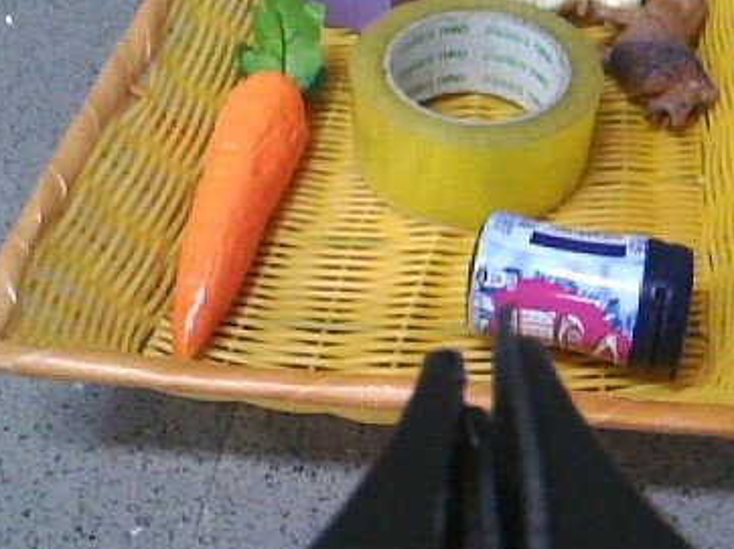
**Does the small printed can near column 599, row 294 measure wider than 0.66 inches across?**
Yes.

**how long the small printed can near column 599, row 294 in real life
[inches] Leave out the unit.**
3.0

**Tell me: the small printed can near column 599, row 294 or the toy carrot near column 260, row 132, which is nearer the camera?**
small printed can

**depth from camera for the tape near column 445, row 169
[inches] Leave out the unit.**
15.9

